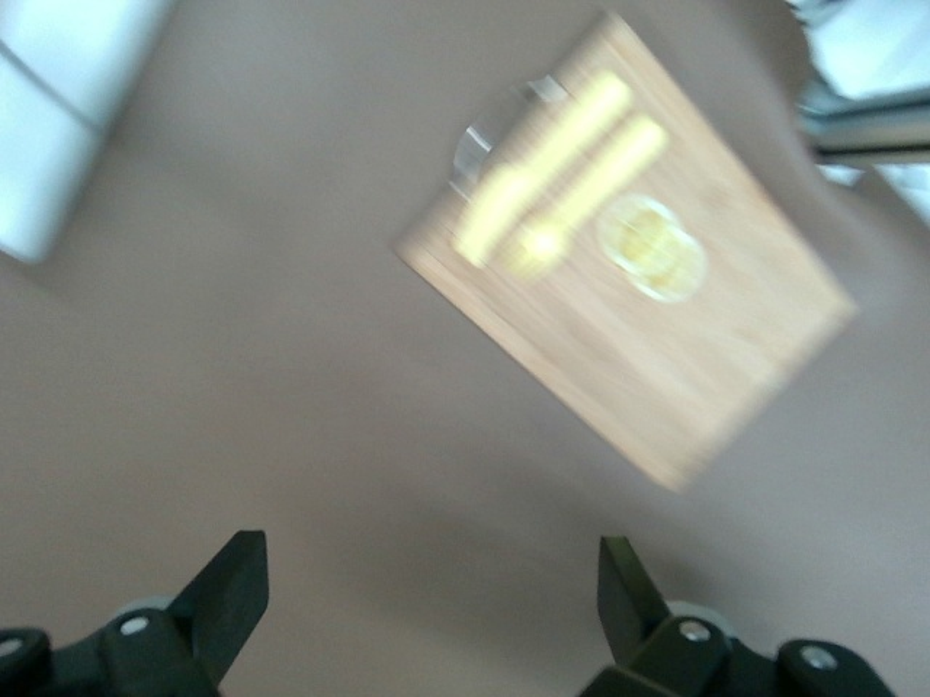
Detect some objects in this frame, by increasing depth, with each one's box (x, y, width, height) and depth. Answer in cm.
yellow spoon: [504, 115, 164, 164], 44.3 cm
wooden cutting board: [400, 13, 454, 476], 50.9 cm

